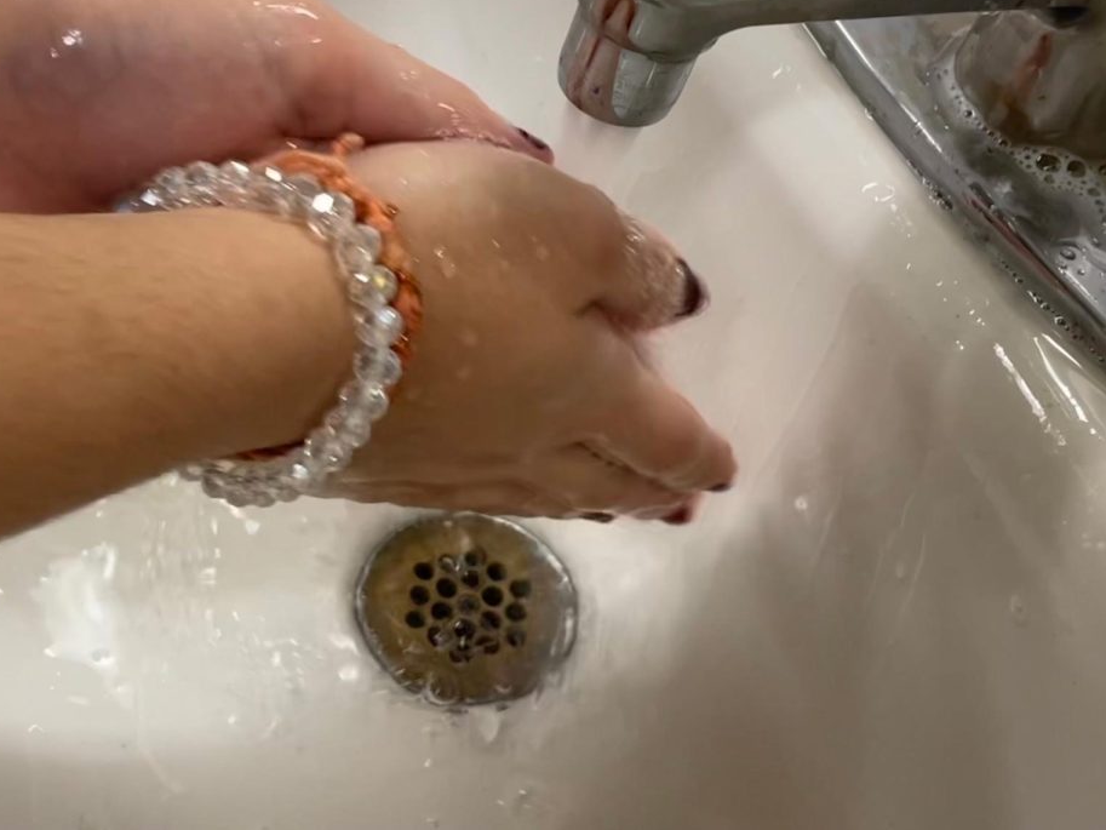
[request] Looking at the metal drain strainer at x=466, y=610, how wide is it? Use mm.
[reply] 54
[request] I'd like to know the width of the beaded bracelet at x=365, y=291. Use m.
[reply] 0.062
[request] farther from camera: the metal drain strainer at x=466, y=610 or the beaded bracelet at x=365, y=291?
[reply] metal drain strainer
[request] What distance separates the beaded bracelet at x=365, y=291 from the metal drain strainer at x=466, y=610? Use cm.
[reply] 14.1
